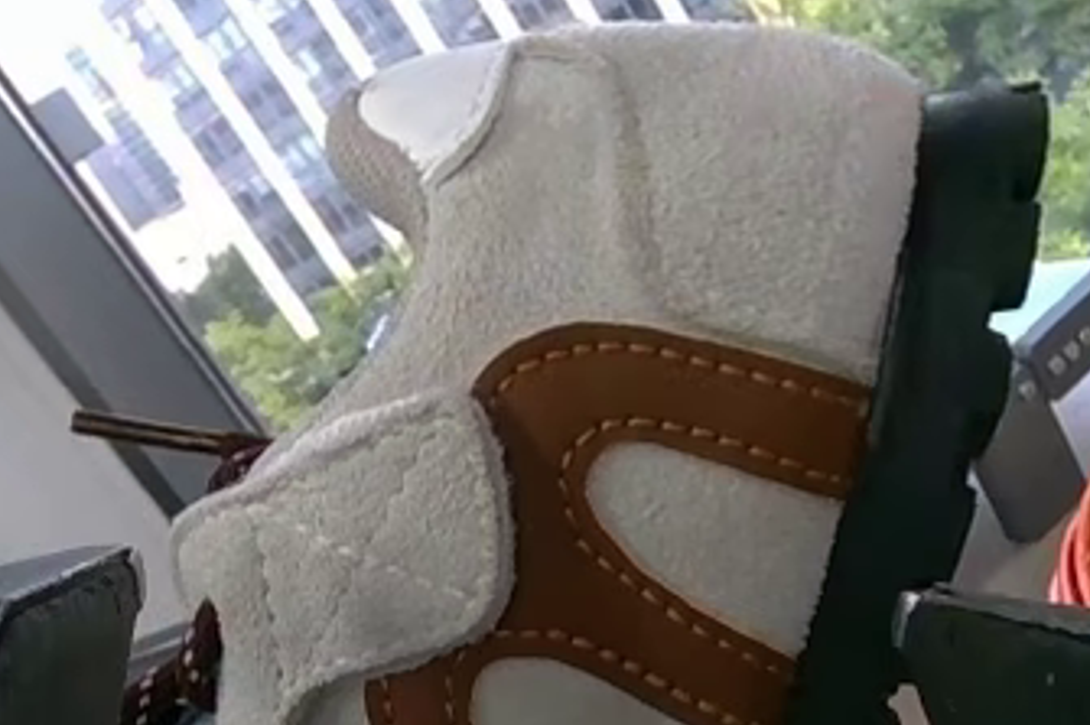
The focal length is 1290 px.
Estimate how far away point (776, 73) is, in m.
0.120
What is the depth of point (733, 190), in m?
0.118
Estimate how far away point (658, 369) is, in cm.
11.7
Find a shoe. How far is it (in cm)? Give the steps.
Pixel: (597, 541)
Edge pixels: (295, 434), (889, 638)
Apparent size = √((889 − 295)² + (638 − 434)²) = 628 px
Real size ≈ 6.0 cm
Depth = focal length × real size ÷ apparent size = 1290 × 6.0 ÷ 628 = 12.3 cm
